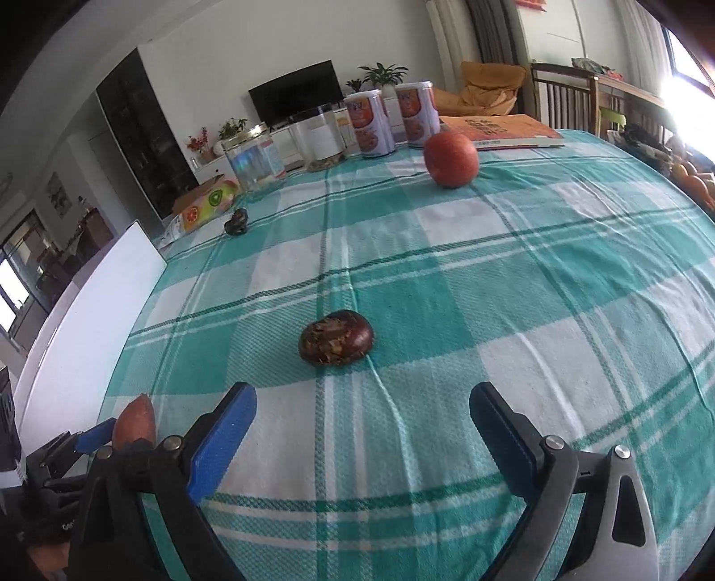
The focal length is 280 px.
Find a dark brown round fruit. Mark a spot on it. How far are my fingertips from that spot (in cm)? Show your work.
Where the fingertips would meet: pixel (363, 383), depth ≈ 12.9 cm
Dark brown round fruit: pixel (336, 338), depth ≈ 15.5 cm
Ahead = object depth - fingertip depth = 15.5 - 12.9 = 2.6 cm
Right of the fingertips ≈ -1.5 cm
Down from the fingertips ≈ -1.9 cm
Distance = sqrt(ahead^2 + right^2 + down^2) = sqrt(2.6^2 + (-1.5)^2 + (-1.9)^2) = 3.6 cm
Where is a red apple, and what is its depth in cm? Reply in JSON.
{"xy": [452, 160], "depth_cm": 25.5}
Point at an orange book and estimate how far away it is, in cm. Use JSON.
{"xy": [501, 130], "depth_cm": 35.6}
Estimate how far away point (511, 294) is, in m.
0.172
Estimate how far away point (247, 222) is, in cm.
37.9
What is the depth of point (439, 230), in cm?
23.8
